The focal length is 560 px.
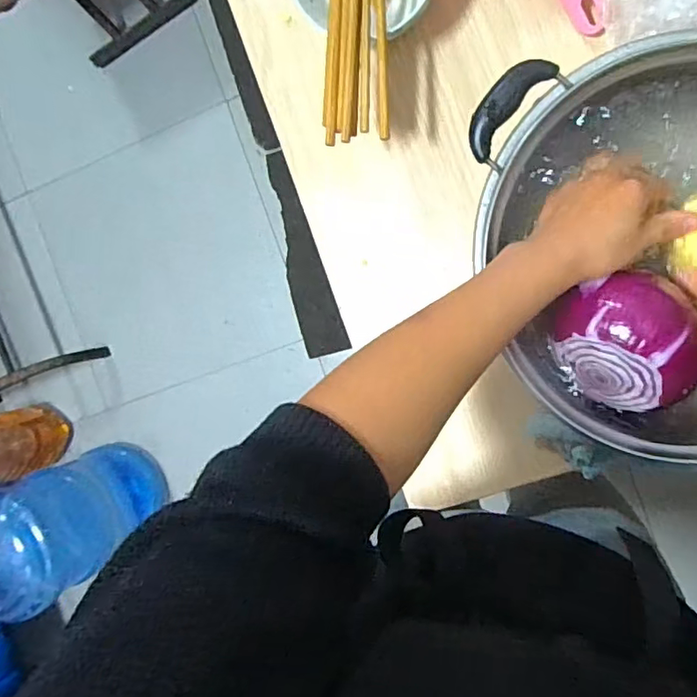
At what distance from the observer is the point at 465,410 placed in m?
0.517

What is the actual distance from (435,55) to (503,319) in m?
0.302

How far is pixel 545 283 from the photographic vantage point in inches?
12.63

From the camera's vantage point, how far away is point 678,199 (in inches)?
14.07

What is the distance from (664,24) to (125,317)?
4.758 feet

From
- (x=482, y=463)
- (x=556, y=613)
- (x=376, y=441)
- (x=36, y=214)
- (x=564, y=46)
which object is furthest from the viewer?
(x=36, y=214)

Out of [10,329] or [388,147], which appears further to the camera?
[10,329]

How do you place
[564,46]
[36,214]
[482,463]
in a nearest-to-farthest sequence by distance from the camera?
[564,46], [482,463], [36,214]

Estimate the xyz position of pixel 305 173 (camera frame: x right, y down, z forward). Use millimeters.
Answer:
(-35, -171, 536)

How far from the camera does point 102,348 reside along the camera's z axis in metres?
1.530

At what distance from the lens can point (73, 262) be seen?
61.23 inches

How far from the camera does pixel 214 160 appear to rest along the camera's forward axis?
1.448m

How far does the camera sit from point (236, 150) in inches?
56.31

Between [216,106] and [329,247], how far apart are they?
1039 mm

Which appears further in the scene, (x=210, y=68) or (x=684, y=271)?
(x=210, y=68)

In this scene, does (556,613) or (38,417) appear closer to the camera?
(556,613)

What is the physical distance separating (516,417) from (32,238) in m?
1.436

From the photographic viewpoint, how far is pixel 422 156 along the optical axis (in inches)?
19.47

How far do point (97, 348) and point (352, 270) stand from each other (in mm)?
1177

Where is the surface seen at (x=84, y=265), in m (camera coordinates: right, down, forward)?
(-0.659, -0.225, 1.555)

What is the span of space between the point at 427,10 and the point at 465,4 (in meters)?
0.035

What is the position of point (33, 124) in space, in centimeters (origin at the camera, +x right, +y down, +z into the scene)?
(-77.0, -57.5, 150.8)

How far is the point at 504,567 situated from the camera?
358mm
